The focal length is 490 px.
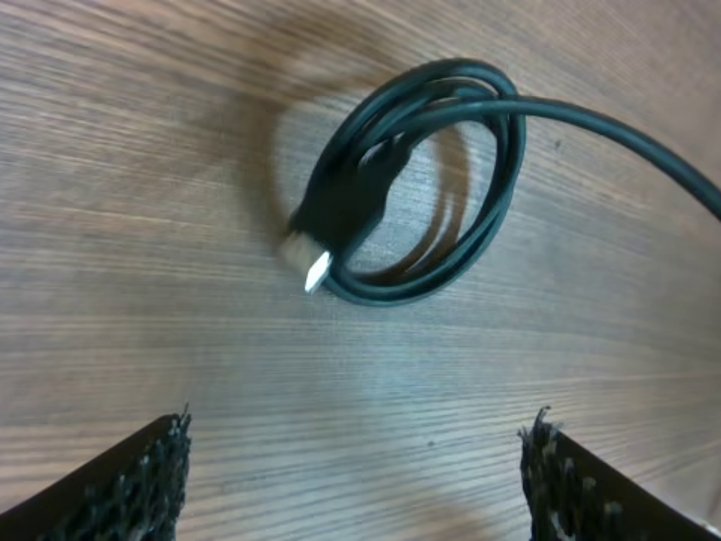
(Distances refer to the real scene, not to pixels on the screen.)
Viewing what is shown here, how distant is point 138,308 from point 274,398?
7.1 cm

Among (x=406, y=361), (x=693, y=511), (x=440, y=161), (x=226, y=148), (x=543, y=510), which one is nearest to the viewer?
(x=543, y=510)

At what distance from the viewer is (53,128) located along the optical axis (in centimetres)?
13.1

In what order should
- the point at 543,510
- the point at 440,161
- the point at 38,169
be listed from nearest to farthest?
the point at 543,510, the point at 38,169, the point at 440,161

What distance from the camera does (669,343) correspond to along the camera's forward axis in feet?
1.337

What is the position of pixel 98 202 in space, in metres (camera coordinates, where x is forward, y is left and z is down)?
(0.144, 0.077, -0.020)

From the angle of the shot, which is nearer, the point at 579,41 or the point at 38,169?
the point at 38,169

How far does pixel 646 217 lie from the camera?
31.2 centimetres

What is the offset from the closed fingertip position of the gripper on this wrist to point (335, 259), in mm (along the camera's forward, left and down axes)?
(73, 8, -38)

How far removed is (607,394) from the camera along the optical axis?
381mm

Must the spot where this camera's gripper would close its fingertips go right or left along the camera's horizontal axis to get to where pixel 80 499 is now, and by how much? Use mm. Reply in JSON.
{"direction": "left", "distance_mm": 37}

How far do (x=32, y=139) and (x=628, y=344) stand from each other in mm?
387

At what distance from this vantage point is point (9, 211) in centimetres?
13.3

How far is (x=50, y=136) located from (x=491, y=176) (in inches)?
6.67

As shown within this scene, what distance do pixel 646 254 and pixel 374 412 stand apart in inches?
8.79

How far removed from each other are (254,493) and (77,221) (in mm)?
145

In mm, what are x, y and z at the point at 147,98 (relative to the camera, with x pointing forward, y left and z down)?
(140, 61, -50)

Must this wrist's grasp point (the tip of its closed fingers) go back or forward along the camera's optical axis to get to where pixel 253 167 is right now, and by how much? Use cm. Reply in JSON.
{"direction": "forward", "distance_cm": 6.9}

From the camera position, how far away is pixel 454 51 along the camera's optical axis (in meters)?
0.189

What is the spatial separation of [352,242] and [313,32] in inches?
2.74

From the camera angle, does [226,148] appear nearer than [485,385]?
Yes

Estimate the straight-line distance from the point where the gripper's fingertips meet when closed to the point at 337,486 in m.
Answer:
0.173

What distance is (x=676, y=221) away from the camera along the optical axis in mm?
334

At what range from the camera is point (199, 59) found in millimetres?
144

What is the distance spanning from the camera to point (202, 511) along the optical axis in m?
0.209

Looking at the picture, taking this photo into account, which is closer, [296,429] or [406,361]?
[296,429]

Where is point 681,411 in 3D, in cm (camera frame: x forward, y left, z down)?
(48.8, -32.6, 14.3)
